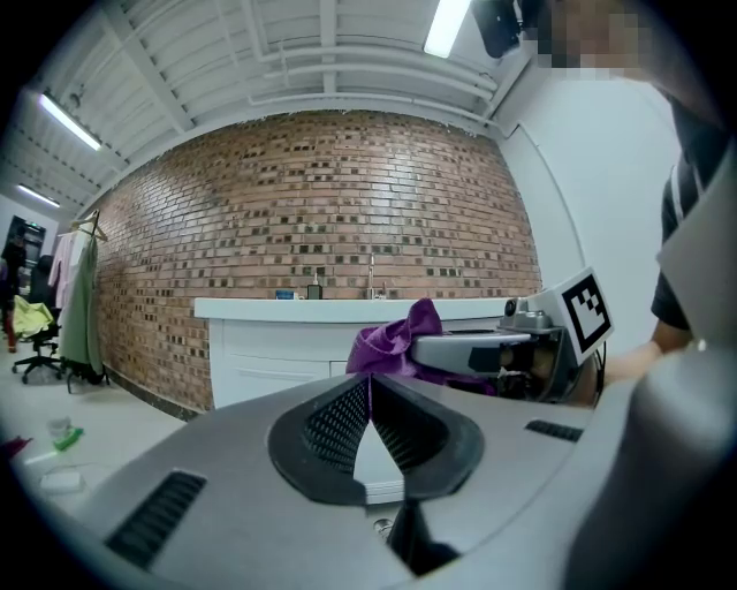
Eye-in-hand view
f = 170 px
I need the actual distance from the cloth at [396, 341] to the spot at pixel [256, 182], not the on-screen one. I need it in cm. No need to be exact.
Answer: 132 cm.
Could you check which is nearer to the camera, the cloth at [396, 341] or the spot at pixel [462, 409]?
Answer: The spot at pixel [462, 409].
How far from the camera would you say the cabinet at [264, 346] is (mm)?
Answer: 379 mm.
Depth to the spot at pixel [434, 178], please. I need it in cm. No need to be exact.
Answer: 104 cm.
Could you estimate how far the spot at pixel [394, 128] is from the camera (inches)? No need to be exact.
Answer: 43 in.
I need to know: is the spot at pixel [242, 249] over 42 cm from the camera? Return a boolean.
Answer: True
